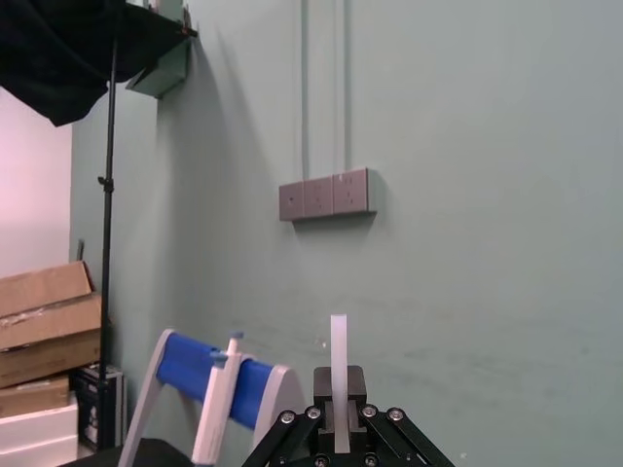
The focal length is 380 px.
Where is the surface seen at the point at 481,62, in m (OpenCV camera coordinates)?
(0.281, -0.300, 0.643)

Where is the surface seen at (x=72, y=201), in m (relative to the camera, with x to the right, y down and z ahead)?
(-1.469, -0.229, 2.300)

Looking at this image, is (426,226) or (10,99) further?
(10,99)

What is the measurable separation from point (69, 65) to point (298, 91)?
2.149ft

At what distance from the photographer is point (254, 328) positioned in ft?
3.388

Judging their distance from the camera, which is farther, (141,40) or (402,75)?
(141,40)

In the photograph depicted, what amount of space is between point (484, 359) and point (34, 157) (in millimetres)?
2567

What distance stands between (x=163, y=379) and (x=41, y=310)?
1.315 metres

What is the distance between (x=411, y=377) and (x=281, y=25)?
90.6cm

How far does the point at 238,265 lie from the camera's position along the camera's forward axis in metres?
1.096

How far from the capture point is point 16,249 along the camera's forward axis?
7.045ft

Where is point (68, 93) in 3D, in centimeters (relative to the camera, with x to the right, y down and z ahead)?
(-70.7, -41.8, 108.7)

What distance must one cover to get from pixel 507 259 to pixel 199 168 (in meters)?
0.987

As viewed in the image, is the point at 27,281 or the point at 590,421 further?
the point at 27,281

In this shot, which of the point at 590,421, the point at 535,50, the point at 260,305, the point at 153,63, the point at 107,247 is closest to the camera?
the point at 590,421

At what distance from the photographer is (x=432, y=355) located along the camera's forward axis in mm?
685

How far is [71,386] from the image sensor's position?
1.641 metres

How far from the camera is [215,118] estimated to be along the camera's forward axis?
1205 mm

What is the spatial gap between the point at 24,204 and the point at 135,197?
3.496ft

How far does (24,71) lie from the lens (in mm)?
1015

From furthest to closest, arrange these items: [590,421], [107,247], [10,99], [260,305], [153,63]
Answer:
[10,99] → [153,63] → [107,247] → [260,305] → [590,421]

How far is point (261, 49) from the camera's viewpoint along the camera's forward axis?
3.453ft

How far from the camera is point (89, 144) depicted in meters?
2.137
